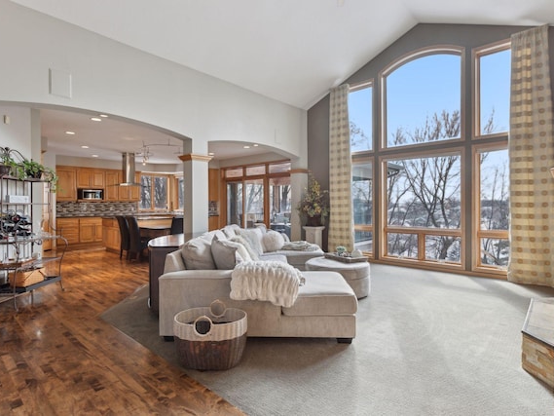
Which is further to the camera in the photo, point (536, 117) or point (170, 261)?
point (536, 117)

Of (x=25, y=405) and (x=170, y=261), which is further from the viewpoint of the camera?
(x=170, y=261)

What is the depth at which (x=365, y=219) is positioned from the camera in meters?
6.56

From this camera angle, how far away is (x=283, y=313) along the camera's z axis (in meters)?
2.73

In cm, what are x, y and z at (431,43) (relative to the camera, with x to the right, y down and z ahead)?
(264, -280, 566)

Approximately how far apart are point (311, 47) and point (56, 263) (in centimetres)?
623

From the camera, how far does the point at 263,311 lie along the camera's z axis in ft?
8.89

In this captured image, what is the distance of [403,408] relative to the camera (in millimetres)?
1876

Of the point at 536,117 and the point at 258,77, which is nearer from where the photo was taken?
the point at 536,117

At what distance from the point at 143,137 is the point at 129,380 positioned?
5909 millimetres

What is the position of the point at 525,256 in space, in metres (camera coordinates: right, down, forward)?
(3.48, 0.68, 4.65)

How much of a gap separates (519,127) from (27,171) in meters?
6.58

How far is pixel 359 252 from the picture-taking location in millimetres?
4388

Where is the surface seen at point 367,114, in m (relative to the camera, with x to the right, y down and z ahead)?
(1.78, -1.84, 6.56)

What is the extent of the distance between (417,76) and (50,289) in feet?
22.0

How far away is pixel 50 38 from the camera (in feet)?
11.7

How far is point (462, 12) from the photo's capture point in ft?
16.1

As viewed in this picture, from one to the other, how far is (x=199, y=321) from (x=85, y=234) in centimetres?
802

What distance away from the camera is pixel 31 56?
3452 mm

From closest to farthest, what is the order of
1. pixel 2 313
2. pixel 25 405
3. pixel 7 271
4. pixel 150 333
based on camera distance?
pixel 25 405
pixel 150 333
pixel 2 313
pixel 7 271

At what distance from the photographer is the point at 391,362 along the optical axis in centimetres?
240

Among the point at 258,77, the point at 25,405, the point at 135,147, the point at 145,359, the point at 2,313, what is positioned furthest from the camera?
the point at 135,147

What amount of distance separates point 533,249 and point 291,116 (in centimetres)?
472
